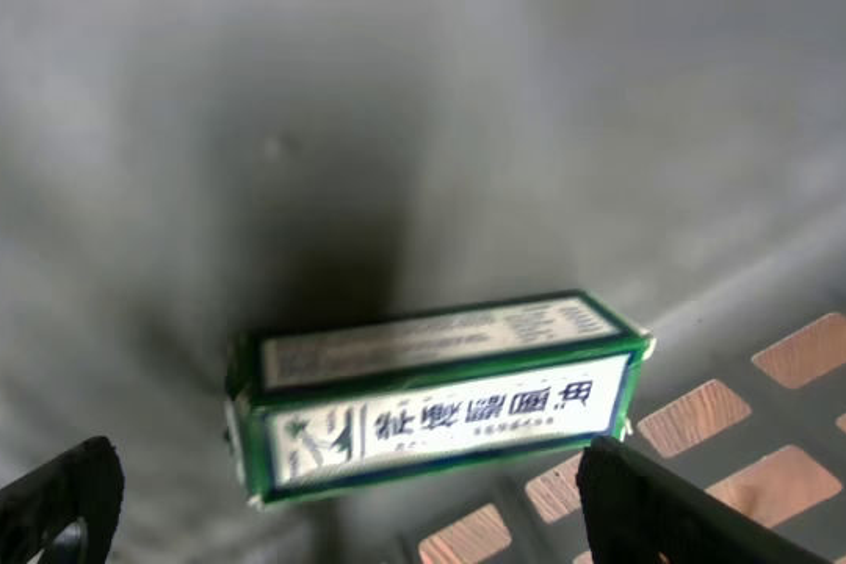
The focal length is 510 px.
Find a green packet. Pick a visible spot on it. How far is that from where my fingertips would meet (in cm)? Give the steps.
Where the fingertips would meet: pixel (349, 463), depth ≈ 9.5 cm
Green packet: pixel (426, 392), depth ≈ 11.2 cm
Ahead = object depth - fingertip depth = 11.2 - 9.5 = 1.7 cm
Right of the fingertips ≈ 1.7 cm
Down from the fingertips ≈ -1.0 cm
Straight-line distance = √(ahead² + right² + down²) = √(1.7² + 1.7² + (-1.0)²) = 2.6 cm
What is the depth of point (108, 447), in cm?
9.1
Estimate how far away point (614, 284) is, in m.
0.138
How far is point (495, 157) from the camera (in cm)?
11.5
